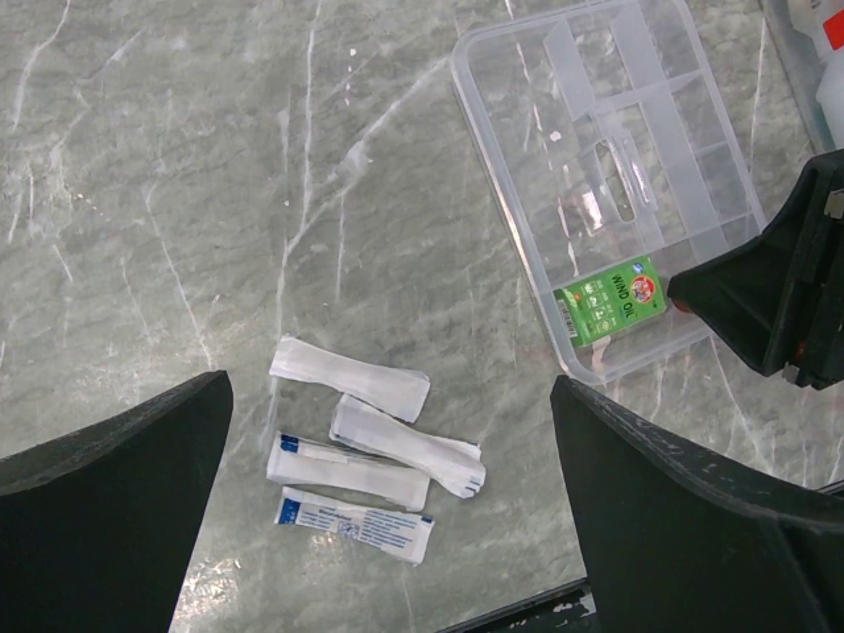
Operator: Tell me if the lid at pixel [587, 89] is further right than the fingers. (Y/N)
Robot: Y
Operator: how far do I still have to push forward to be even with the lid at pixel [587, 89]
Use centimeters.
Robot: 25.1 centimeters
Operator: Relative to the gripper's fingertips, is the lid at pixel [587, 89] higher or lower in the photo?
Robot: higher
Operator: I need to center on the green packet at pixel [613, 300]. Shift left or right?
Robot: right
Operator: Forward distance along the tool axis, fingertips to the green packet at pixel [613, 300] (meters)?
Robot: 0.130 meters
